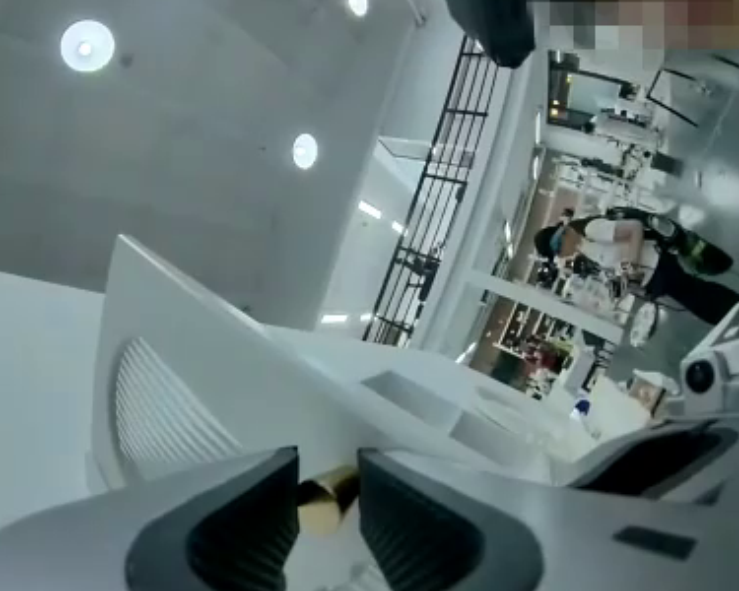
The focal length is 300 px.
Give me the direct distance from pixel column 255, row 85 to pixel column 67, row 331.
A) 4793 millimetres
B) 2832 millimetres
A) 4793 millimetres
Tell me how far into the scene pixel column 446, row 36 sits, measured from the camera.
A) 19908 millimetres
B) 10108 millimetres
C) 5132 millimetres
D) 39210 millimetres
C) 5132 millimetres
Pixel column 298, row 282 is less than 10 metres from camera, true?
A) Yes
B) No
A) Yes
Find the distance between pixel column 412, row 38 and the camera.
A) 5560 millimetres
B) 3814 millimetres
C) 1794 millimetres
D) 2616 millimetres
A) 5560 millimetres
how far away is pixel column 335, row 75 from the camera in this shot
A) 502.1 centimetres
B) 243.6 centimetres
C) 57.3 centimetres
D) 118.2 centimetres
A) 502.1 centimetres
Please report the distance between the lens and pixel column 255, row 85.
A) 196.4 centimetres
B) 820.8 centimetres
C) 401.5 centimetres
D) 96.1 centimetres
C) 401.5 centimetres
